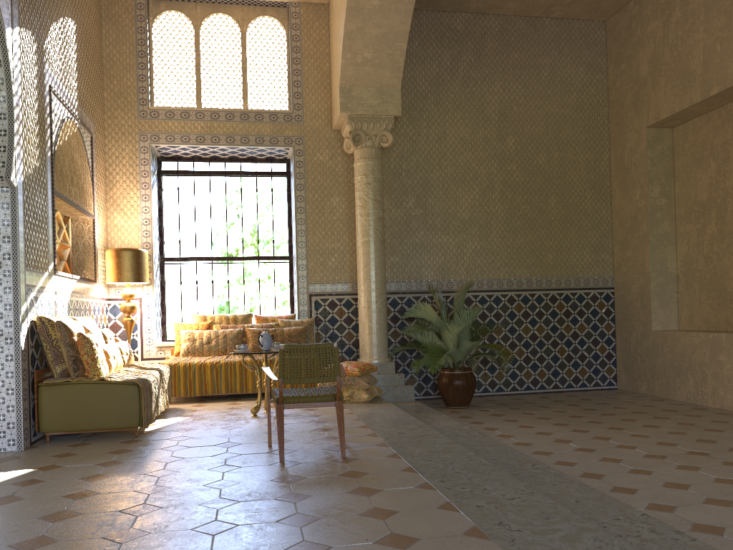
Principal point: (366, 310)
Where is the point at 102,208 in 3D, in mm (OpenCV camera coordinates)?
(-5000, -1921, 11982)

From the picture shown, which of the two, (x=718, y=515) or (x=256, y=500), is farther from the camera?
(x=718, y=515)

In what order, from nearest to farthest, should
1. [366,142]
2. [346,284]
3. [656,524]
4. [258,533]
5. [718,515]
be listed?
[258,533] < [656,524] < [718,515] < [366,142] < [346,284]

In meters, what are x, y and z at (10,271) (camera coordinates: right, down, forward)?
(-4.18, -0.45, 7.43)

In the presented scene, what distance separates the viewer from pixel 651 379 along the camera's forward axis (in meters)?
13.1

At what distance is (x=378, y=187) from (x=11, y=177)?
6801 millimetres

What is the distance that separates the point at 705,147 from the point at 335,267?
24.9 ft

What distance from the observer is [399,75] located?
12.2 metres

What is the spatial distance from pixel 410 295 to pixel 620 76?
6.69m

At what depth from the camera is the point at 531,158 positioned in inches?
552

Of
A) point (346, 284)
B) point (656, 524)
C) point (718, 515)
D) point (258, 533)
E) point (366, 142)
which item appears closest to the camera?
point (258, 533)

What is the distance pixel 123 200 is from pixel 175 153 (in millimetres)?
1610

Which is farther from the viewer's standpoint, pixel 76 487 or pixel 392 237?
pixel 392 237

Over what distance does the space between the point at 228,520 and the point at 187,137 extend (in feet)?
32.0

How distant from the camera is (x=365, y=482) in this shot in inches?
222

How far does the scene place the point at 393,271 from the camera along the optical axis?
13.4 metres

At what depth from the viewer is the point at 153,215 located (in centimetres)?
1268

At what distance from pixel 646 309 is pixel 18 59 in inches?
467

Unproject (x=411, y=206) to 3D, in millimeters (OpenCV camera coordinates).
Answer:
(952, -2209, 13490)

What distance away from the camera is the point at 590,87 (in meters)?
14.3

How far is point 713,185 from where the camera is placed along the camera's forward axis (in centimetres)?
1207

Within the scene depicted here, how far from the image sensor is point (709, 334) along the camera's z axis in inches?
450

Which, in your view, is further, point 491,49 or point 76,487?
point 491,49
